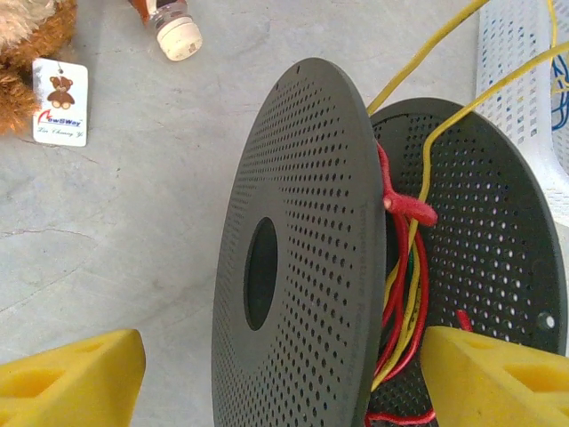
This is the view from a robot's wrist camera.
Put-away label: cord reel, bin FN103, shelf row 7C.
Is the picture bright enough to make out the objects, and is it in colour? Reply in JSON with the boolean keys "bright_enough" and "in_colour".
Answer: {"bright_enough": true, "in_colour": true}
Camera-to-bottle at 173,31 range in inches? Answer in JSON.
Answer: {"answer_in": 10.2}
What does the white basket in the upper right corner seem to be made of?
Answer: It seems to be made of plastic.
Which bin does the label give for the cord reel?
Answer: Bin FN103
dist the plush toy at 27,36 to the bottle at 173,31 in inches? Answer in JSON.
Answer: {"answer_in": 3.7}
Find out if the plush toy at 27,36 is farther than 14 in from the camera
Answer in JSON.
Answer: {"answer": false}
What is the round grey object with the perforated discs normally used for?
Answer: Holding wound cable or cord
